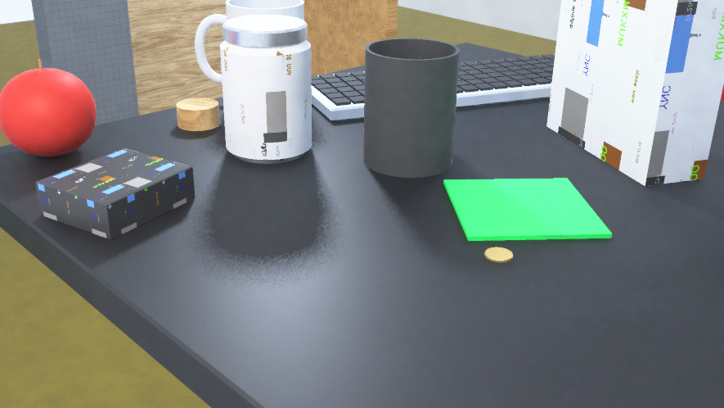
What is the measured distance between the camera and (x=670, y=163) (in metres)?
0.67

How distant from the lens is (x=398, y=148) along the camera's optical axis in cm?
67.2

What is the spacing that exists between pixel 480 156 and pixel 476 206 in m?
0.12

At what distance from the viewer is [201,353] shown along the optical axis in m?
0.44

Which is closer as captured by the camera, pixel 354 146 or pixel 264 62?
pixel 264 62

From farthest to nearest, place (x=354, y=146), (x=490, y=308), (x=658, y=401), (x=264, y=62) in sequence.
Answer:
(x=354, y=146) > (x=264, y=62) > (x=490, y=308) > (x=658, y=401)

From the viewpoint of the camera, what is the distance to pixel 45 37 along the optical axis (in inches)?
87.87

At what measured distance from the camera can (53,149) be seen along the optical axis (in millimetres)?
689

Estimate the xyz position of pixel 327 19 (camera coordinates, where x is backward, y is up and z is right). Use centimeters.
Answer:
(-261.5, 61.1, -11.4)

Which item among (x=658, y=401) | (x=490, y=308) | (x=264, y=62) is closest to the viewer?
(x=658, y=401)

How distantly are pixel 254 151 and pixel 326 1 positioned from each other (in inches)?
78.69

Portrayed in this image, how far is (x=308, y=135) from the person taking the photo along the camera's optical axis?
718 mm

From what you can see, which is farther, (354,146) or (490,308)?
(354,146)

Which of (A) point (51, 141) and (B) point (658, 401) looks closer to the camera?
(B) point (658, 401)

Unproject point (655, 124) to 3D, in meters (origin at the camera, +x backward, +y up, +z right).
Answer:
(-0.648, 0.066, 0.241)

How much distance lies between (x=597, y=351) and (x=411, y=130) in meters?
0.28

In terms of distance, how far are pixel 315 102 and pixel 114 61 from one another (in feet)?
5.60

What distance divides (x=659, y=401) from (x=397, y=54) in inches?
15.97

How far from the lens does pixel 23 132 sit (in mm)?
672

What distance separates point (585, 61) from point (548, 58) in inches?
11.22

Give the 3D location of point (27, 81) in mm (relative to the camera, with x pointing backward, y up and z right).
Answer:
(-675, 105, -286)

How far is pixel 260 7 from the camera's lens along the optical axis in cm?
86.6

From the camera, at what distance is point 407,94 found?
2.138ft
